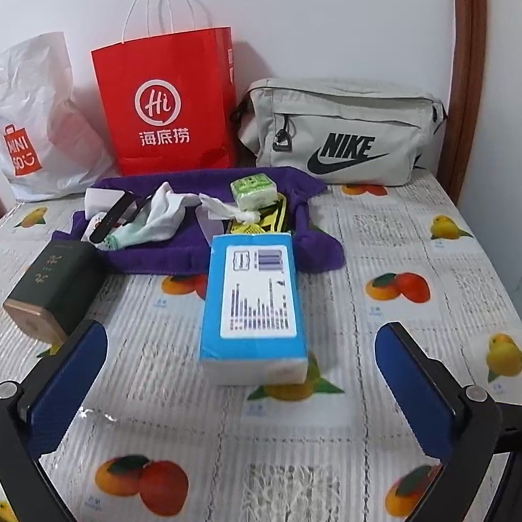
Input: Is the blue box seen at (253, 341) narrow enough to fit between gripper fingers opened all the way to 0.14 m?
Output: Yes.
Input: Which way, closer to the camera or farther from it, must the purple towel seen at (317, 251) be carried to arrive at the blue box seen at (253, 341)?
Output: Closer.
Input: is the blue box seen at (253, 341) down or up from the purple towel seen at (317, 251) in the frame
Output: Down.
